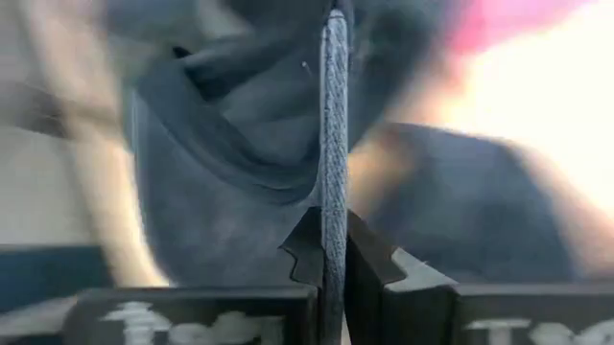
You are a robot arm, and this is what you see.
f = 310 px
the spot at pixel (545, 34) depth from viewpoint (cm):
28.3
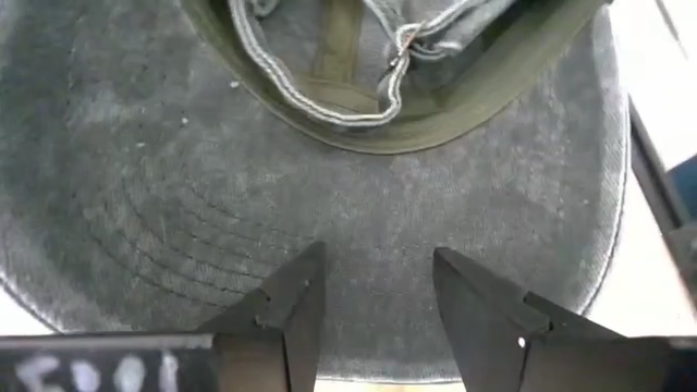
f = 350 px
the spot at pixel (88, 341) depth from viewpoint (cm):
3.5
